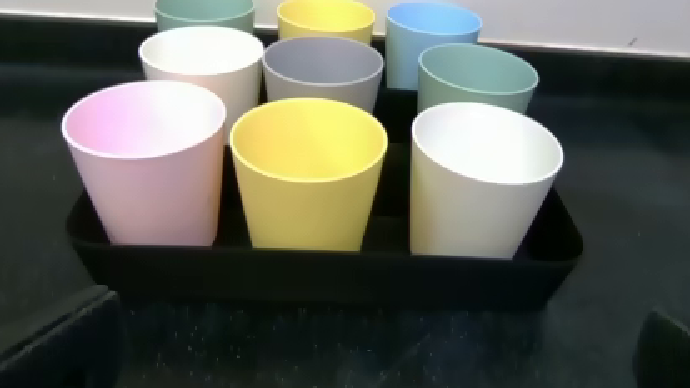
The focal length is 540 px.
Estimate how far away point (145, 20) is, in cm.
51.5
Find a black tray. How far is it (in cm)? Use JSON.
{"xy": [329, 277], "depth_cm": 28.1}
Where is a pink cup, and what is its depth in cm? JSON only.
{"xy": [144, 159], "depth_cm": 24.1}
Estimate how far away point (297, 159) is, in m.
0.318
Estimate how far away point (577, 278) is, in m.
0.338
